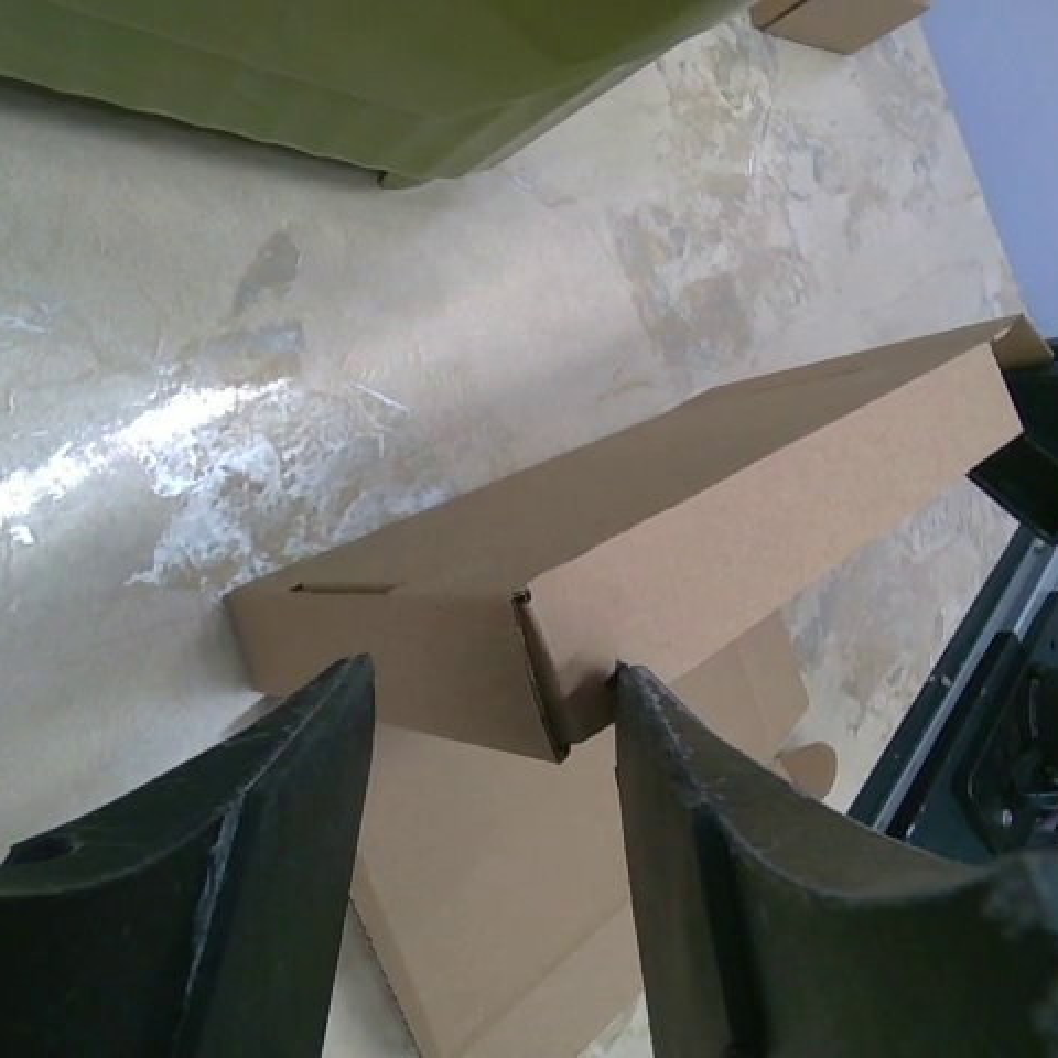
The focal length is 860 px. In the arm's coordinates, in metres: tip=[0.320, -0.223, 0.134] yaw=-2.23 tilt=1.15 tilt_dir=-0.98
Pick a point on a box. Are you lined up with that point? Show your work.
Box: at (653, 545)
Where the gripper would land if lowered vertically: (479, 678)
Offset right in the image ~ 0.032 m
Offset up in the image ~ 0.026 m
Image right, in the arm's axes = (cos(yaw), sin(yaw)) = (cos(-2.23), sin(-2.23)) = (-0.612, -0.790)
Image up, in the arm's axes = (-sin(yaw), cos(yaw)) = (0.790, -0.612)
Move = offset right * image right + offset up * image up = 0.032 * (-0.612, -0.790) + 0.026 * (0.790, -0.612) = (0.001, -0.041) m
New position = tip + move = (0.320, -0.223) + (0.001, -0.041) = (0.321, -0.264) m
Length of the move = sqrt(0.001**2 + (-0.041)**2) = 0.041 m
Lined up (within 0.02 m)? 0.041 >= 0.02, so no
